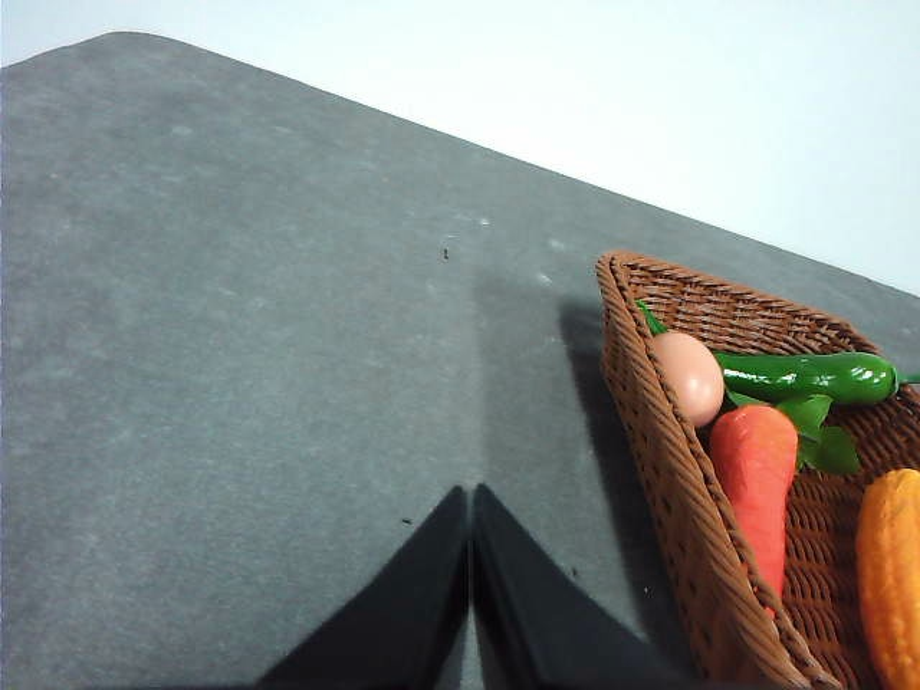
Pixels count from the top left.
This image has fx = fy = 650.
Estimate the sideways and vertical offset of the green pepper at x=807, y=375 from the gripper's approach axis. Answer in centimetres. 19.9 cm to the right, 8.2 cm down.
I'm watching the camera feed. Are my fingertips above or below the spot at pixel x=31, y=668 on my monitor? Above.
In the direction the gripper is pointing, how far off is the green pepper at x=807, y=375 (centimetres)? Roughly 25.5 cm.
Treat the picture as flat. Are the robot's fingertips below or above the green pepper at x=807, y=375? Below.
